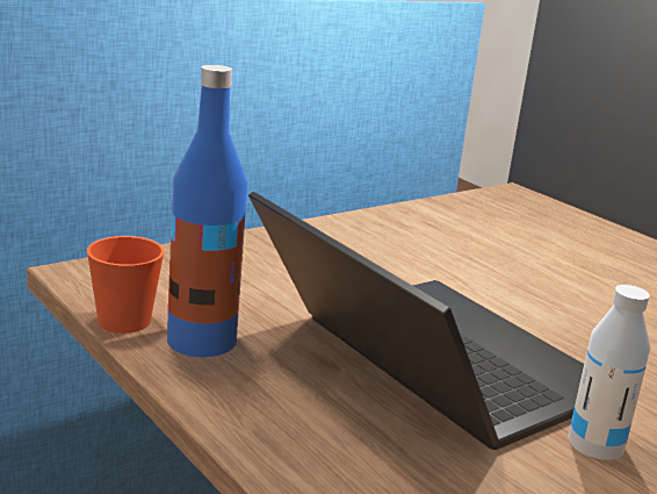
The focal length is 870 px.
(1) Calculate the distance from the laptop @ 428,336 to the cup @ 124,284.
Solution: Around 34.9 cm
(2) Which is farther out, the cup @ 124,284 or the laptop @ 428,336?
Solution: The cup
(3) What depth does the camera see the bottle @ 612,377 at?
Solution: Around 79.4 cm
